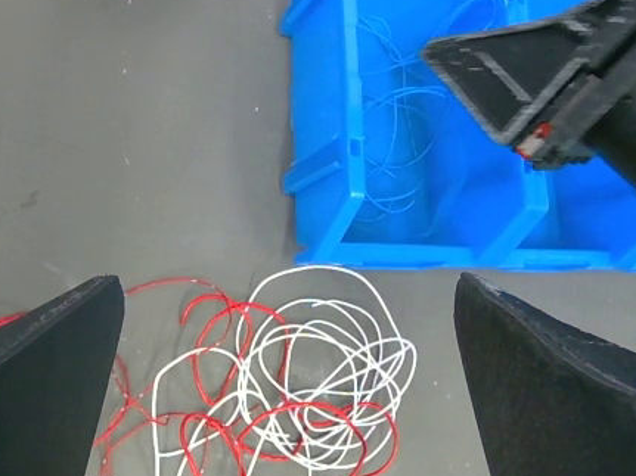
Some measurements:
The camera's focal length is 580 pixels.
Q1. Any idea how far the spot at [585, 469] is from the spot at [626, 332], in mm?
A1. Close to 581 mm.

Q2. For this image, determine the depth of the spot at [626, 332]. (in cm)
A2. Roughly 59.8 cm.

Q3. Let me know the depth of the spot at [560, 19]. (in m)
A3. It's 0.275 m away.

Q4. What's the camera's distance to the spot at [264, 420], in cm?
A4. Maybe 42.4 cm.

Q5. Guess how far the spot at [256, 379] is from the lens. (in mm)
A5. 425 mm.

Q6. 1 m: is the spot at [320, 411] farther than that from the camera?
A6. No.

